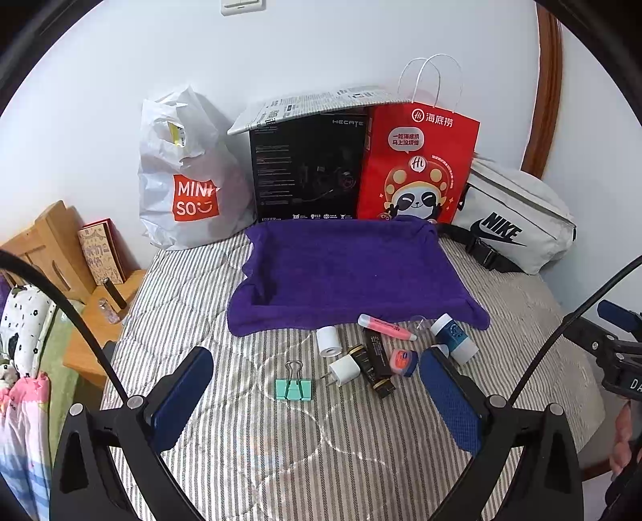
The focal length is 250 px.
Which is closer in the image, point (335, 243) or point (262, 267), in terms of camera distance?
point (262, 267)

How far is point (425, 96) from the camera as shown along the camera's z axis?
1.250 ft

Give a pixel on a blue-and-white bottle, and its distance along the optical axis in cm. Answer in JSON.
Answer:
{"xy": [456, 339], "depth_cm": 29.0}

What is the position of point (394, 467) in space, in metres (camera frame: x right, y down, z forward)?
(0.086, 0.211, 0.204)

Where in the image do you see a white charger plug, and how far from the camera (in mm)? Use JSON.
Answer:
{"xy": [343, 370], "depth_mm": 272}

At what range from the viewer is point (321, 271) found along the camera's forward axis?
0.412 m

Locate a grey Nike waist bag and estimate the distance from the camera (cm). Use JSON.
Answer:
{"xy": [518, 221], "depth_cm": 38.9}

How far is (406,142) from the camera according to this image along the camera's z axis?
0.383 meters

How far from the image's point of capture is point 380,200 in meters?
0.462

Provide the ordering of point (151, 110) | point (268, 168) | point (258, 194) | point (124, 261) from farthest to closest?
point (124, 261)
point (258, 194)
point (268, 168)
point (151, 110)

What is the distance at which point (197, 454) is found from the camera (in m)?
0.205

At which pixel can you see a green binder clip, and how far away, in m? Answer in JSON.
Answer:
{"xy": [293, 385], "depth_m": 0.276}

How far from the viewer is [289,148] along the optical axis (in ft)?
1.295

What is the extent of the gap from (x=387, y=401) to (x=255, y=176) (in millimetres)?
429

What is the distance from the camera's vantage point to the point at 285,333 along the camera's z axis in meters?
0.334

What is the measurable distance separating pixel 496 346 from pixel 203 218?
0.544 meters

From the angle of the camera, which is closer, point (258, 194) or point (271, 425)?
point (271, 425)

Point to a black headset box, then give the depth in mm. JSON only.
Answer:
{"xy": [309, 168], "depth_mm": 428}

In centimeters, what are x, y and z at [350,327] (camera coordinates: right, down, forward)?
(4.7, 7.0, 34.2)

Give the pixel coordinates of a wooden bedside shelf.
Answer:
(96, 321)

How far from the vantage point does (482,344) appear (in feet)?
1.029

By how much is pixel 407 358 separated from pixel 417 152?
1.200 ft

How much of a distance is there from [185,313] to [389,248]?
383 millimetres
